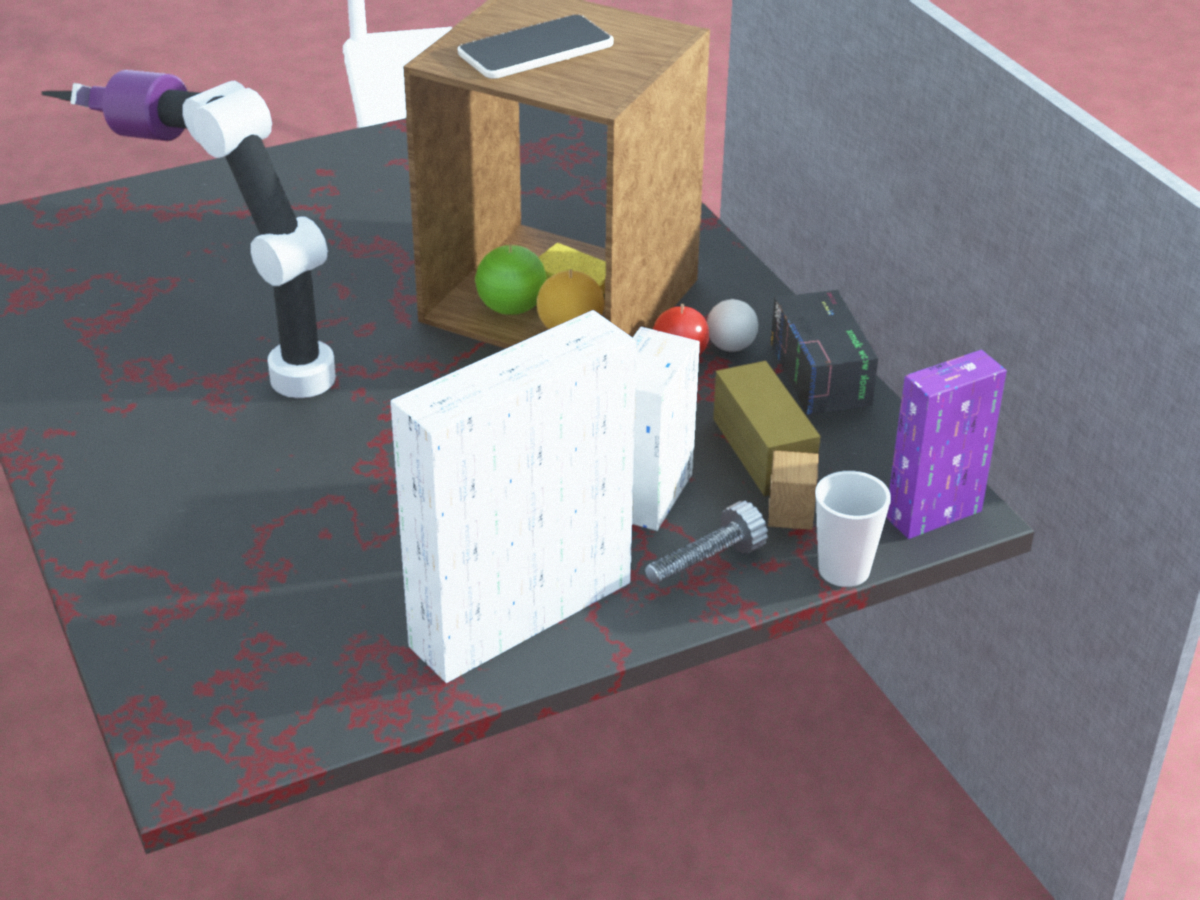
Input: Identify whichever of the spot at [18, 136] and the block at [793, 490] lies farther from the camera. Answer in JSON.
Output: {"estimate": "spot at [18, 136]"}
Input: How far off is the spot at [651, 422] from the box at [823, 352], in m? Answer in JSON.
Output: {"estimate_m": 0.29}
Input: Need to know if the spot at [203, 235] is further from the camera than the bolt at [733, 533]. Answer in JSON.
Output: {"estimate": true}
